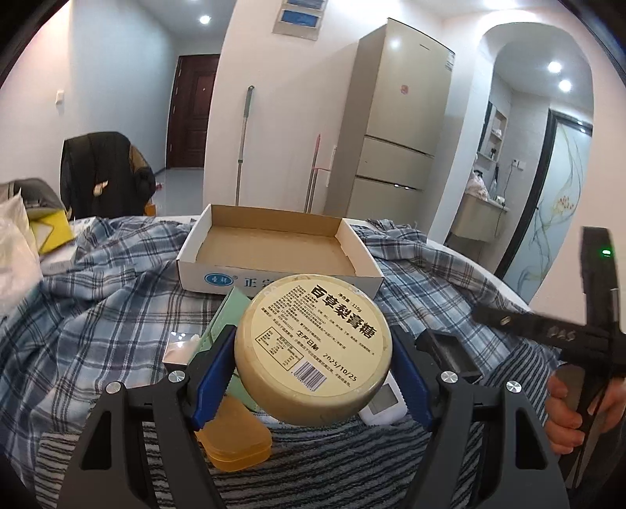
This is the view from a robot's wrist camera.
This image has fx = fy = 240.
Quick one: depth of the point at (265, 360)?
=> 8 cm
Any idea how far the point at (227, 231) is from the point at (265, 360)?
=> 34 cm
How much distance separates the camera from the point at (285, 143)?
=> 155 cm
